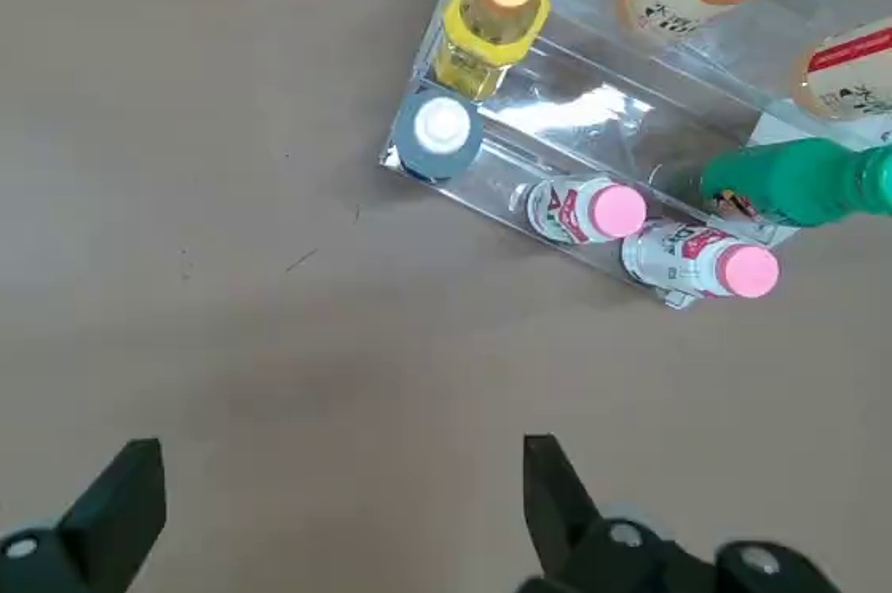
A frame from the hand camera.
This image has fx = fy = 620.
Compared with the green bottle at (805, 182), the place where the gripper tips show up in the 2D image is lower.
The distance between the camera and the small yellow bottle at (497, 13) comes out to 0.357 metres.
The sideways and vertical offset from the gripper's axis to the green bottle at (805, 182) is 0.297 metres right and 0.052 metres up.
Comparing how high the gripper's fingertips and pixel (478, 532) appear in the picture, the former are higher.
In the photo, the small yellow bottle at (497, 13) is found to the right of the gripper.
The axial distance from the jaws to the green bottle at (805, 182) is 0.275 metres.
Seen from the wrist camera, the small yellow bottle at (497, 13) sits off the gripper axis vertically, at 0.152 metres up.
